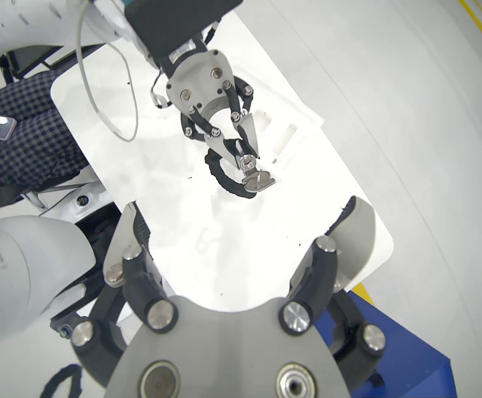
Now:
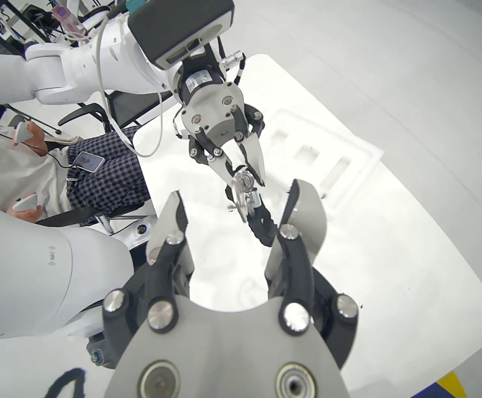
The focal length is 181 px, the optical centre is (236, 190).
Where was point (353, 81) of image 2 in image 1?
[299, 31]
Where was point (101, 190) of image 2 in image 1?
[22, 162]
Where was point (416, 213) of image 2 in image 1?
[342, 172]
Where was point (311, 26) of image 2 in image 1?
out of view
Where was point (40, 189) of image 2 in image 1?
out of view
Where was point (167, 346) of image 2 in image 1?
on the gripper
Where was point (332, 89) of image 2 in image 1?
[279, 37]
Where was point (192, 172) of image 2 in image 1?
[139, 137]
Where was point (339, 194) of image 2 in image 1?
[287, 159]
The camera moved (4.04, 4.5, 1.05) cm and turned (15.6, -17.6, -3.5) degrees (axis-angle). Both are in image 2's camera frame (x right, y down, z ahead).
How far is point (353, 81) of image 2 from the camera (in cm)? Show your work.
In image 1: (299, 31)
Lens distortion: too large to triangulate
Estimated depth ~ 124.0 cm
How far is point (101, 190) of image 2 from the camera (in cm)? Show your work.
In image 1: (22, 162)
Lens distortion: too large to triangulate
Estimated depth ~ 68.9 cm
